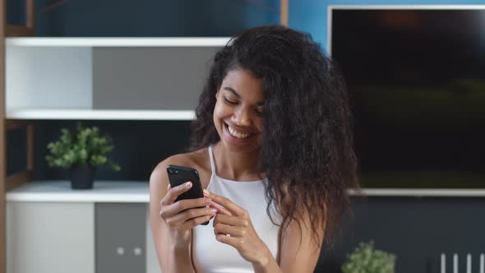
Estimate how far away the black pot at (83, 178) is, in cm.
310.5
